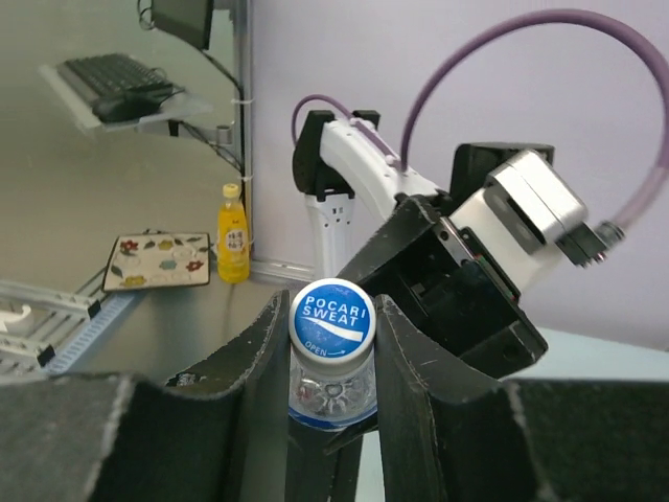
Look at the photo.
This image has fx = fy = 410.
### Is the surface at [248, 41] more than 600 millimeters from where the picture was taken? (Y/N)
Y.

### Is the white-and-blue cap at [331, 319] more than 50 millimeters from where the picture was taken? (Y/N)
Y.

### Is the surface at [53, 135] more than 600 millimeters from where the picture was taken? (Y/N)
Y.

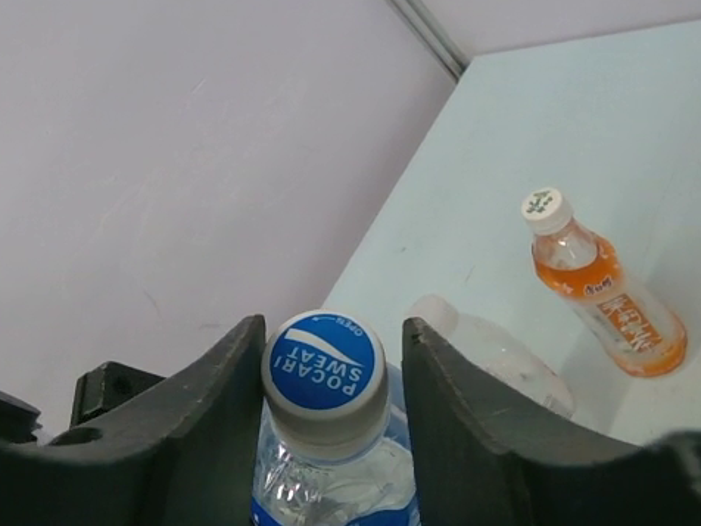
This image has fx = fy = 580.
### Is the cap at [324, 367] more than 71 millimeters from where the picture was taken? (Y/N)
Y.

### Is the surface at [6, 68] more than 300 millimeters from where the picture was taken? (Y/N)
Y.

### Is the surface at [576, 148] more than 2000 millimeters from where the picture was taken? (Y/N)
N.

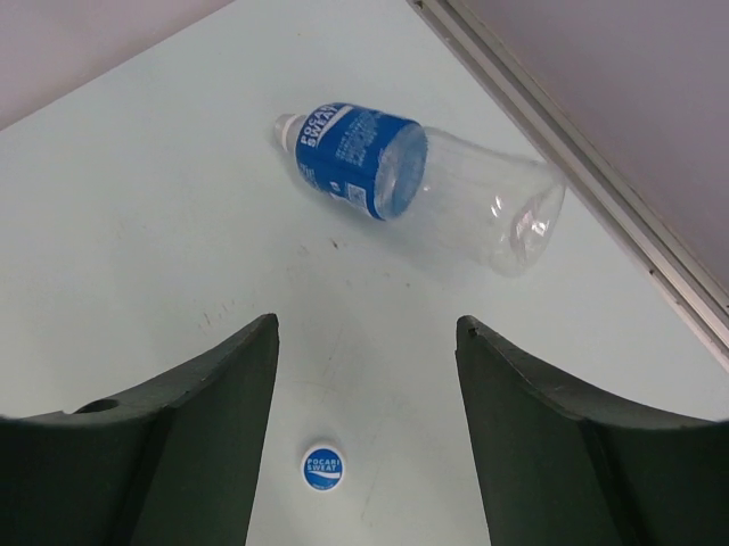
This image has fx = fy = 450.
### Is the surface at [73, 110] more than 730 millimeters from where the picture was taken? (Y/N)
N.

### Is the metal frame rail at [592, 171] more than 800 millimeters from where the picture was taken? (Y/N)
N.

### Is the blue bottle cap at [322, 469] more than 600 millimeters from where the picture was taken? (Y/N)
N.

